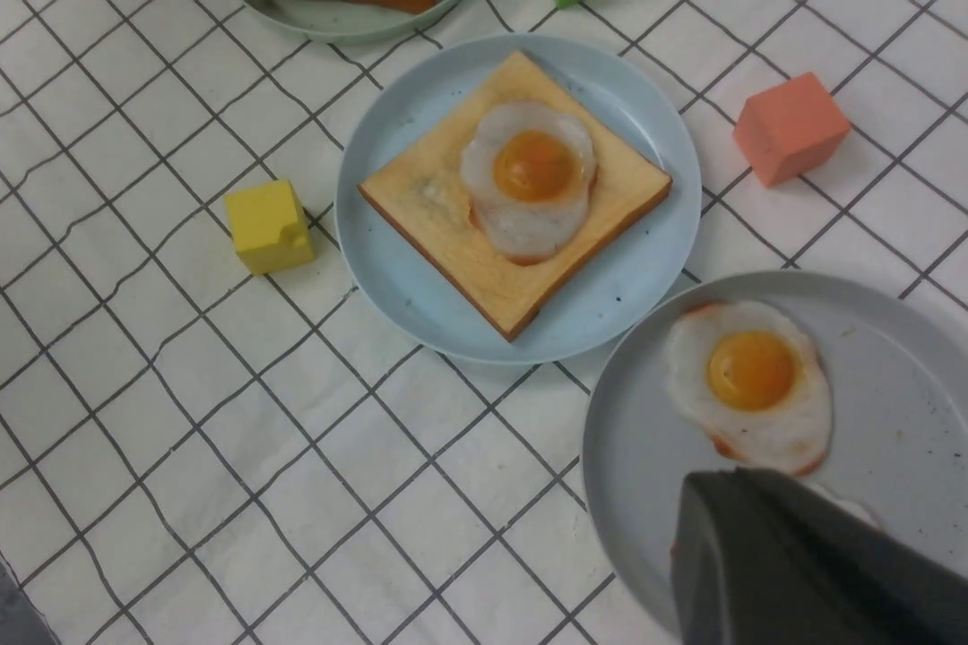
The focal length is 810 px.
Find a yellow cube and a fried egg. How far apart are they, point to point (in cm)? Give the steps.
Yellow cube: at (264, 209), depth ≈ 41.9 cm
Fried egg: at (527, 167), depth ≈ 40.9 cm
Gap across the image ≈ 13.5 cm
Depth gap = 41.9 − 40.9 = 1.0 cm
Total distance = √(gap across the image² + depth gap²) = √(13.5² + 1.0²) = 13.5 cm
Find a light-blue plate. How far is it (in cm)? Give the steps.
Pixel: (615, 289)
Edges: (336, 199), (700, 199)
Span in pixels = 700 − 336 = 364 px
Physical span ≈ 18.8 cm
Depth = focal length × physical span / span in pixels = 810 × 18.8 / 364 = 41.8 cm
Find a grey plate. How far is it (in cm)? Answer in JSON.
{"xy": [894, 364], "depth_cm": 38.5}
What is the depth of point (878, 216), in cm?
41.0
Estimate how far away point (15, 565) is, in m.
0.415
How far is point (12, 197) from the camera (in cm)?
48.1
